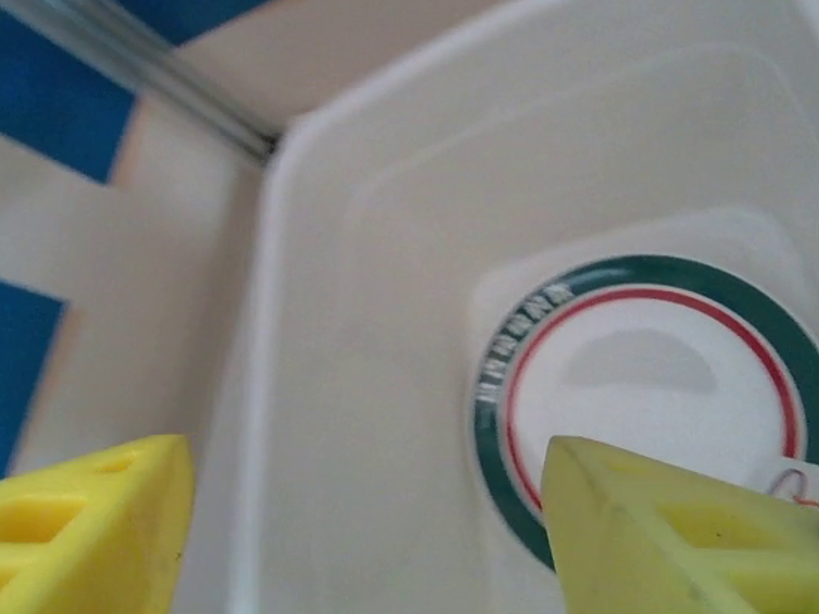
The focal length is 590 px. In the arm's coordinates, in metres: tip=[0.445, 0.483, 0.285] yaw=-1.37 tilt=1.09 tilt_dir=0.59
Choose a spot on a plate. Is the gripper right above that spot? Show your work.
Plate: at (656, 356)
Going straight down, the gripper lands at: (679, 537)
Offset right in the image ≈ 0.008 m, after correcting for the viewing angle (in raw pixels, the point is left of the landing spot)
Offset up in the image ≈ 0.086 m
Image right, in the arm's axes = (cos(yaw), sin(yaw)) = (cos(-1.37), sin(-1.37)) = (0.199, -0.980)
Image up, in the arm's axes = (-sin(yaw), cos(yaw)) = (0.980, 0.199)
Move = offset right × image right + offset up × image up = 0.008 × (0.199, -0.980) + 0.086 × (0.980, 0.199) = (0.086, 0.009) m
Goal = tip + move = (0.445, 0.483) + (0.086, 0.009) = (0.531, 0.492) m
Distance to move = √(0.086² + 0.009²) = 0.086 m
Lined up (within 0.02 m)? 0.086 ≥ 0.02, so no
